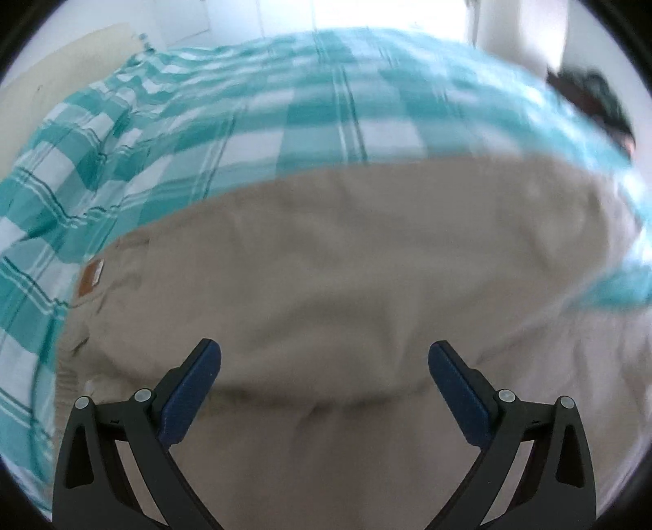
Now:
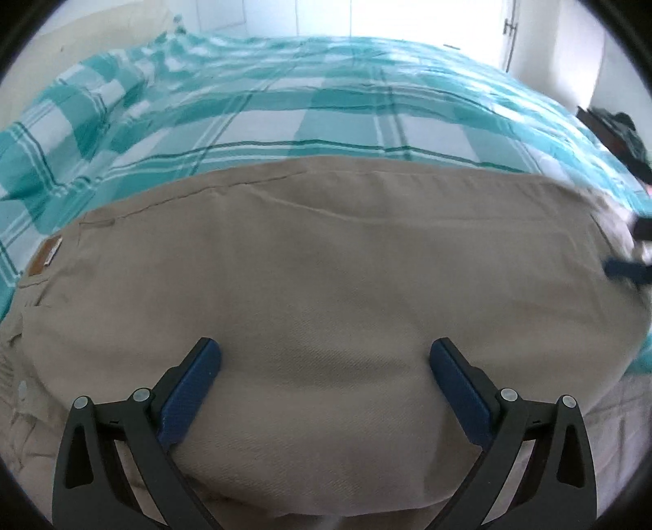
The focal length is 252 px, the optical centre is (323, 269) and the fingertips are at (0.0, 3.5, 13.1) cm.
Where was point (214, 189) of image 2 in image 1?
[227, 207]
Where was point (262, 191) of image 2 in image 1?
[261, 207]
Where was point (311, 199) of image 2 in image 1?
[298, 211]
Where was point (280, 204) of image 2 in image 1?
[276, 218]
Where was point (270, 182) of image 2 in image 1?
[266, 200]
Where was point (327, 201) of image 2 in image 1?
[311, 211]
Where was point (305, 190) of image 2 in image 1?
[294, 205]
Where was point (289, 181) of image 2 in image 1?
[281, 198]
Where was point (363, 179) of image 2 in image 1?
[336, 186]
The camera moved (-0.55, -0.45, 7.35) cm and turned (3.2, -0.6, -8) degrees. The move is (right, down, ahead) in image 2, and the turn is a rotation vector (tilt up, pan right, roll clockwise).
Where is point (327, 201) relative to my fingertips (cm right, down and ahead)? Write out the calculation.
Same point in image 1: (311, 211)
Lens distortion: too large to triangulate
Depth ≈ 14.3 cm
Right of the camera = (x - centre x) * depth / focal length = (327 - 323) * 14.3 / 252 = 0.2 cm
Down from the camera = (y - centre y) * depth / focal length = (201 - 269) * 14.3 / 252 = -3.9 cm
Offset = (right, down, depth) - fingertips = (0.2, -3.9, 14.3) - (0.0, 3.5, 13.1) = (0.2, -7.4, 1.2) cm
Between the fingers? no
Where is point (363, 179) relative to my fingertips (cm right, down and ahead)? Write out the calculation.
Same point in image 1: (336, 186)
Lens distortion: small
With the camera's turn undone = (336, 186) rotated by (-3.2, 0.6, 8) degrees = (349, 204)
Parallax in y = 204 - 179 = 25 px
Pixels from centre = 204 - 269 = -65 px
Depth = (focal length * move down - pixels from centre * move ahead) / parallax = (252 * (-0.45) - (-65) * 7.35) / 25 = (-113.4 - (-477.75)) / 25 = 364.35 / 25 = 14.6 cm
Right of the camera ≈ 2.4 cm
Down from the camera ≈ -5.5 cm
Offset = (right, down, depth) - fingertips = (2.4, -5.5, 14.6) - (0.0, 3.5, 13.1) = (2.4, -9.0, 1.5) cm
Between the fingers? no
